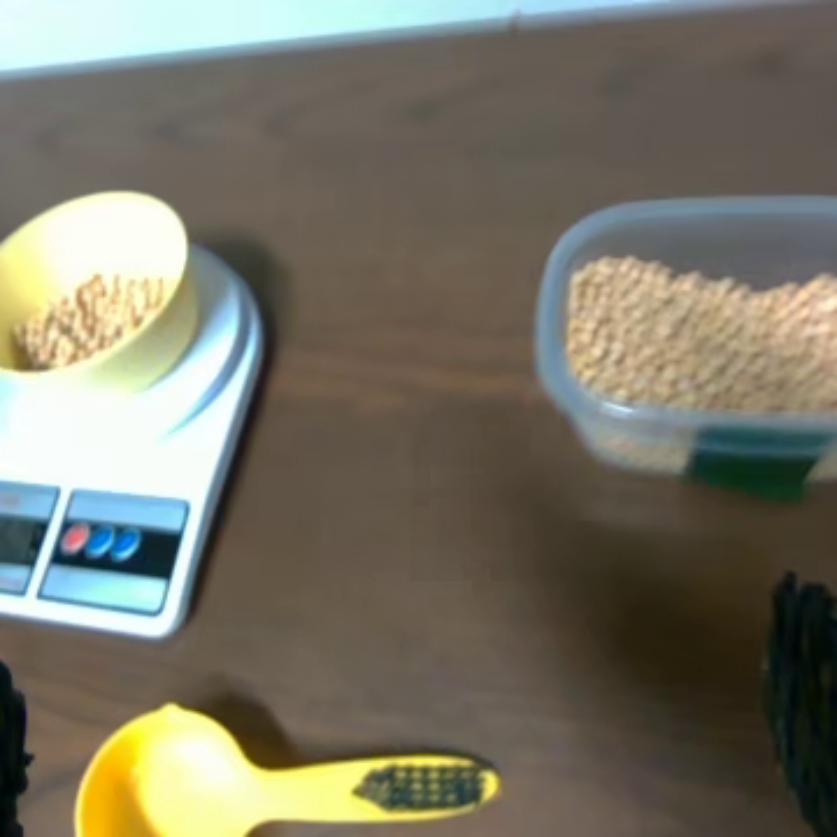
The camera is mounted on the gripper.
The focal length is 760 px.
What distance separates the yellow scoop near (173,787) from the camera in millimeters? Answer: About 296 millimetres
What distance separates the white scale near (70,524) from the camera in millimeters? Answer: About 369 millimetres
What distance separates the small round yellow bowl near (110,233) from the camera in millimeters? Answer: About 407 millimetres
